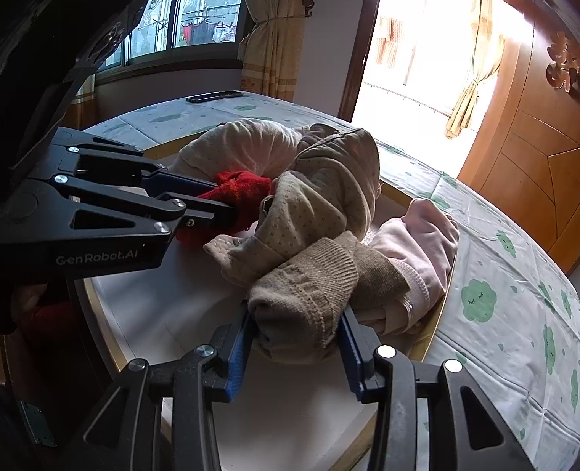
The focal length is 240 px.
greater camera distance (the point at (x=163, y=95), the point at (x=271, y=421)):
The point at (x=163, y=95).
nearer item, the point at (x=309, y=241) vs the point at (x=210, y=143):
The point at (x=309, y=241).
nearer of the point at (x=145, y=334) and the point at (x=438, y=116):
The point at (x=145, y=334).
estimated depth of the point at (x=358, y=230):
14.0 cm.
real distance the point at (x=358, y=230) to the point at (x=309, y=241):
3.6 cm.
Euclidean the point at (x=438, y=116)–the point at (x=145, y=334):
284.4 cm.
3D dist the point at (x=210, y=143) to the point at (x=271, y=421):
19.6 cm.
